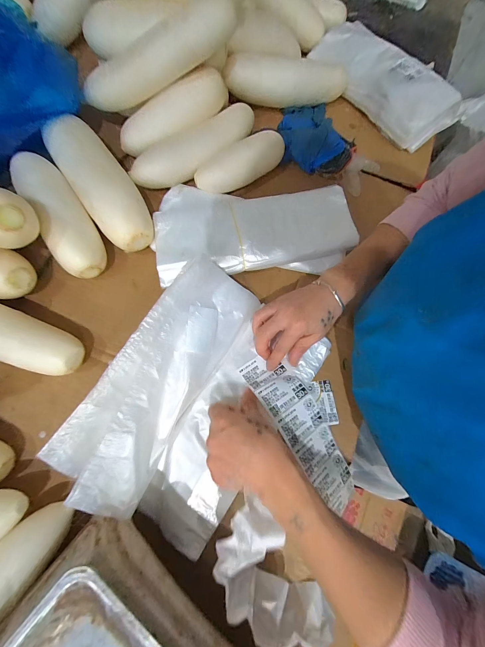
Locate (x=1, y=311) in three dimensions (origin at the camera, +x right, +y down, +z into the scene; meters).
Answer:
(-0.307, -0.016, 0.329)

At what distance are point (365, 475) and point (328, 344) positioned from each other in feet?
0.685

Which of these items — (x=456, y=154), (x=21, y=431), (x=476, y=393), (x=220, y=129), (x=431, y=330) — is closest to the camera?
(x=476, y=393)

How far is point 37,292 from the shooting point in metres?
0.382

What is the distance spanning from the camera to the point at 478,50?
2.399ft

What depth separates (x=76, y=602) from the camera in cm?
20.0

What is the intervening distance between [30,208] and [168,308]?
8.16 inches

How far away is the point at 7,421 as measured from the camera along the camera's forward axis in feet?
1.101

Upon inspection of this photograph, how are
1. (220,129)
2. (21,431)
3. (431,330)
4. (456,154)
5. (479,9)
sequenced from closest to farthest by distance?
(431,330)
(21,431)
(220,129)
(479,9)
(456,154)

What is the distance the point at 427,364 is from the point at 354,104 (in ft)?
1.805

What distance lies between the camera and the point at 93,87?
0.393 metres

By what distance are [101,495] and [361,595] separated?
241 mm

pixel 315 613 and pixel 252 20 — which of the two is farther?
pixel 252 20

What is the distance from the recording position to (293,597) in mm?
296

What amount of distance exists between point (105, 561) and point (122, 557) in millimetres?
13

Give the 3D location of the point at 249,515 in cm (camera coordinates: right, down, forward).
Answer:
(0.8, 19.3, 26.0)

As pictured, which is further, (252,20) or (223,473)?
(252,20)

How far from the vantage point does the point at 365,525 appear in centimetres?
102.0

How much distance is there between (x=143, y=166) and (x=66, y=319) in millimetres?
262

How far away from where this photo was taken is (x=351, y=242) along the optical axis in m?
0.388

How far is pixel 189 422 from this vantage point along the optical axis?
33.3cm

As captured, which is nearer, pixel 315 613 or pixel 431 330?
pixel 431 330

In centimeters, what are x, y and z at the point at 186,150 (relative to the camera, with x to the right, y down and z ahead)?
(-8.8, -27.3, 41.0)
